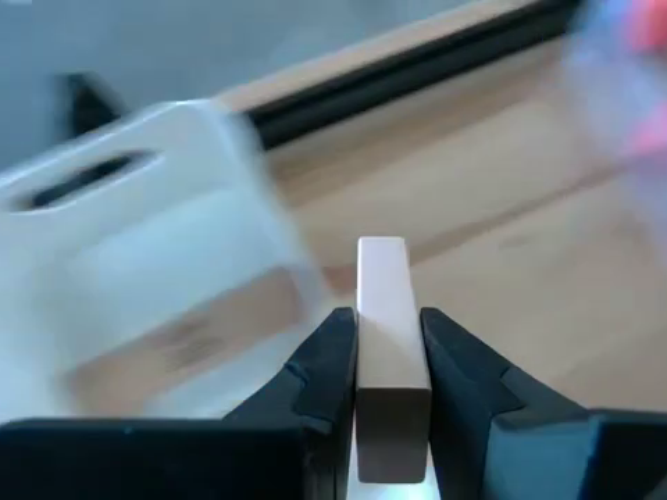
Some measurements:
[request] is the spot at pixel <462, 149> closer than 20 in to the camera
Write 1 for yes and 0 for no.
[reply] 1
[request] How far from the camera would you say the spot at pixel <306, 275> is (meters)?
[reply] 0.251 m
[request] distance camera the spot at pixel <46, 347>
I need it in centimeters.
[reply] 23.2 cm
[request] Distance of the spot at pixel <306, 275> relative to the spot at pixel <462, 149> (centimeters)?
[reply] 12.0 cm
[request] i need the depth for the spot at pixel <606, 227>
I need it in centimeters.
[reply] 26.1 cm
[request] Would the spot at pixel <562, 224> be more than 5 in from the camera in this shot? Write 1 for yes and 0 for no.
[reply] 1
